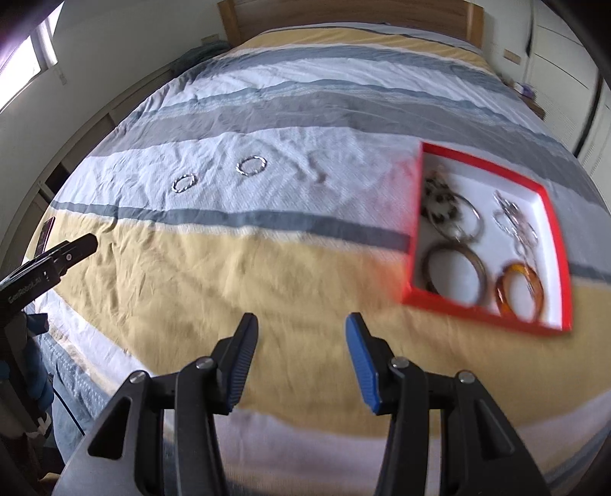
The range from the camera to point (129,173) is 37 centimetres.
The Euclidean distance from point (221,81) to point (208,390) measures 90 centimetres.
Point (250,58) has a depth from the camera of 80 centimetres.
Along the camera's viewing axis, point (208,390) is 6 centimetres out.
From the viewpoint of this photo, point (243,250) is 23 centimetres away.
